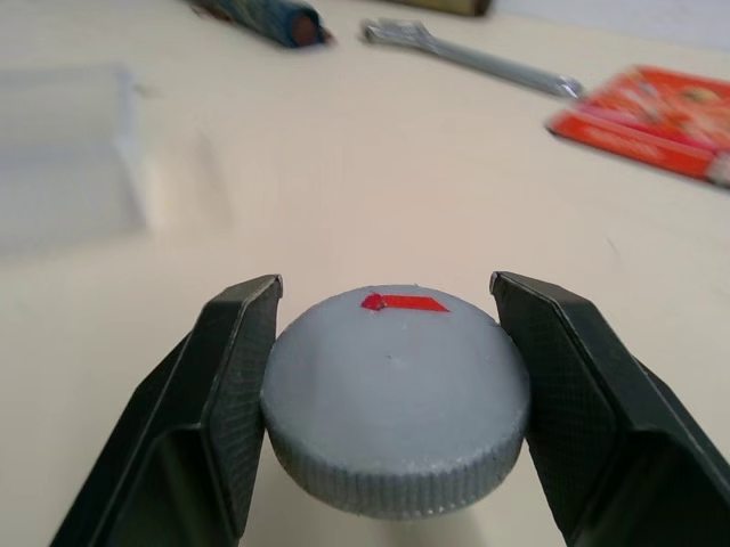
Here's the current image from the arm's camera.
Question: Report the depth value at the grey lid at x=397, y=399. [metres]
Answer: About 0.07m

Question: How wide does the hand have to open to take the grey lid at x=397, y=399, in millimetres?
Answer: About 45mm

